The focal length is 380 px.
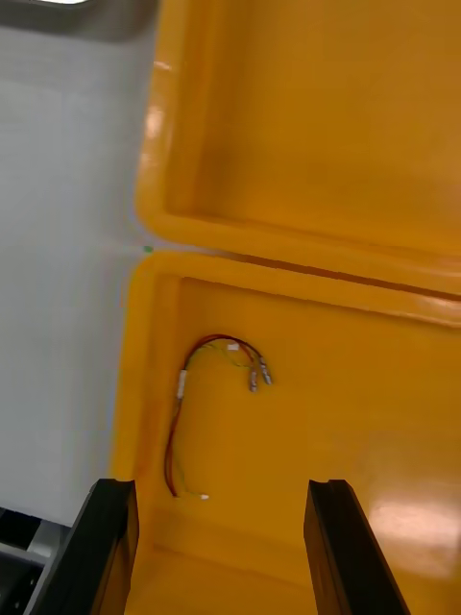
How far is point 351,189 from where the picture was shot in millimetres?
268

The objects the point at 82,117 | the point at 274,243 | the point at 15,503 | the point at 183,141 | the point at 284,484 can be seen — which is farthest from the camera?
the point at 15,503

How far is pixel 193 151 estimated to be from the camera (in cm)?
27.0

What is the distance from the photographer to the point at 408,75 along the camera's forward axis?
24.8 centimetres

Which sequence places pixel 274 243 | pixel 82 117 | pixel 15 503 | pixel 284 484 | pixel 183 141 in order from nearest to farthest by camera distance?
pixel 274 243, pixel 183 141, pixel 82 117, pixel 284 484, pixel 15 503

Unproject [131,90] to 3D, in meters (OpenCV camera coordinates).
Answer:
(-0.067, -0.159, 0.277)

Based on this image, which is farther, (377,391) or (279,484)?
(279,484)

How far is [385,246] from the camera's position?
0.889 ft

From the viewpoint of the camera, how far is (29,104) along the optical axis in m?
0.287

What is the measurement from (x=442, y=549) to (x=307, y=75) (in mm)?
389

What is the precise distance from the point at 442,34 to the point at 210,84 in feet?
0.500

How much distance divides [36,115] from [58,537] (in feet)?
2.070

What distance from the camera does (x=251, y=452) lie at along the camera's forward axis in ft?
1.050

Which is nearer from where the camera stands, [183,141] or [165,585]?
[183,141]

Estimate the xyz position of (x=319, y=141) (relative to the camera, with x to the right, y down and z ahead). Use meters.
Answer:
(0.068, -0.116, 0.265)

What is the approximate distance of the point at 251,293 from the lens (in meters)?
0.291

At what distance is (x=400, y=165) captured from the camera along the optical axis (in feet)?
0.855

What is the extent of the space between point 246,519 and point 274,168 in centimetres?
29.5

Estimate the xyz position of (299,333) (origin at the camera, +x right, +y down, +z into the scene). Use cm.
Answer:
(5.9, 2.1, 29.3)

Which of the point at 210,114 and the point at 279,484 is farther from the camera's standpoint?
the point at 279,484

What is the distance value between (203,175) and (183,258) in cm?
8.6

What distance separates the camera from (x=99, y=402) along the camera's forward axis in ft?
1.087

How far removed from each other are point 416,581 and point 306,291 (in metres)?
0.293
